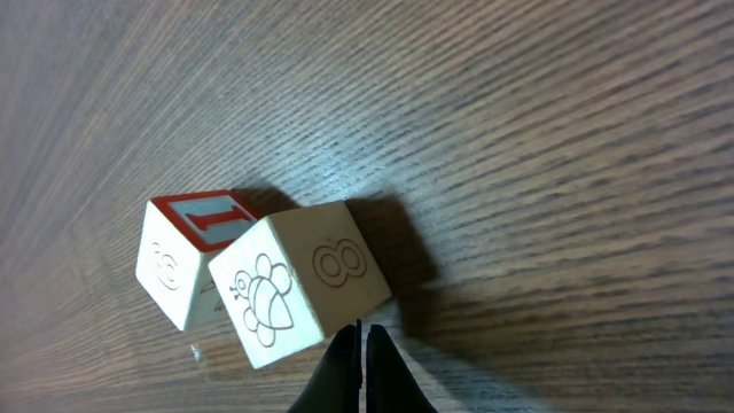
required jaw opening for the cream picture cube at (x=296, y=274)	4.0 cm
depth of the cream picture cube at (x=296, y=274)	8.2 cm
